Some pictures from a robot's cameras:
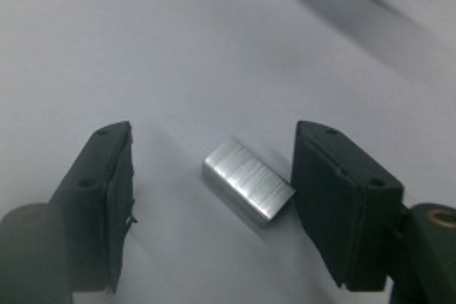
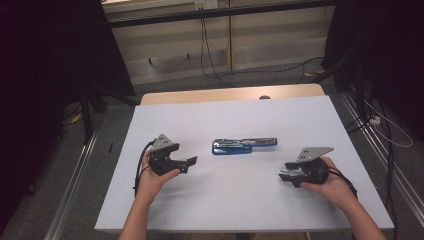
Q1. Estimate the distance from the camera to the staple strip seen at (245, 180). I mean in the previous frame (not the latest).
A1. The depth is 10.8 cm.

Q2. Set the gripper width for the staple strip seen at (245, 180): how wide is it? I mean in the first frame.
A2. I'd say 1.5 cm.

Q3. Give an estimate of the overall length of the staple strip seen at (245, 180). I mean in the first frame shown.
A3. About 2.5 cm.

